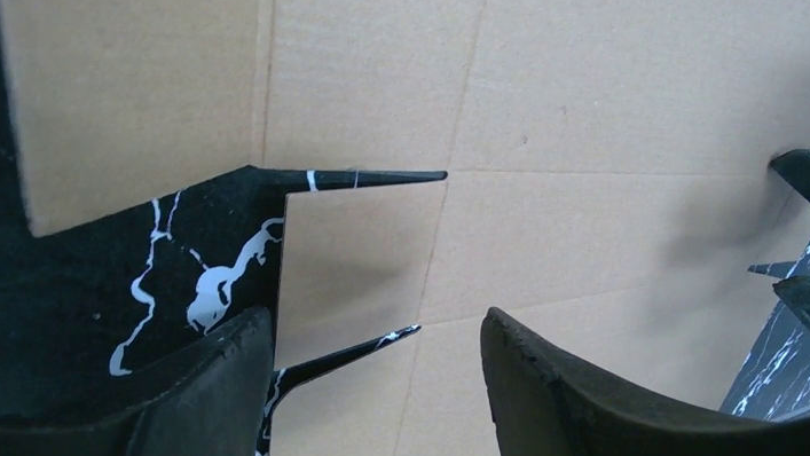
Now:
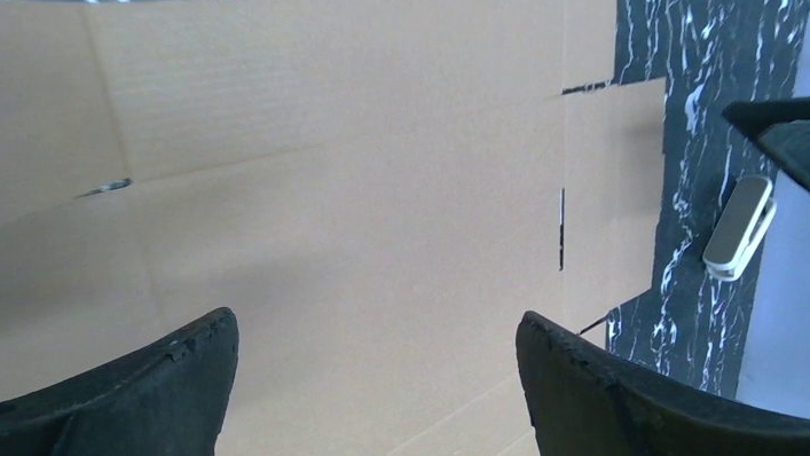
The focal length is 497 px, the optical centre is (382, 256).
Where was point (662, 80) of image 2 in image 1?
out of view
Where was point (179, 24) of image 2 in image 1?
out of view
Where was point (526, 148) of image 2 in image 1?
out of view
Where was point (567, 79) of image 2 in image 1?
out of view
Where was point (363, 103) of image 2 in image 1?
out of view
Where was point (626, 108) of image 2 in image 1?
out of view
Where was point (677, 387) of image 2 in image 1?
on the gripper
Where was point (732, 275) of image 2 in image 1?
out of view
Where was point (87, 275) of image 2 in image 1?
out of view
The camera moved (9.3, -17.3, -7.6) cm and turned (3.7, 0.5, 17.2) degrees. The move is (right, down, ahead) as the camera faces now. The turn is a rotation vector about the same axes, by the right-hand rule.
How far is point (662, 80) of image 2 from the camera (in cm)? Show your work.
Same point in image 1: out of view, so can't triangulate
Estimated depth ≈ 37.3 cm
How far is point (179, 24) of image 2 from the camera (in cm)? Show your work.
Same point in image 1: out of view, so can't triangulate
Estimated depth ≈ 17.5 cm
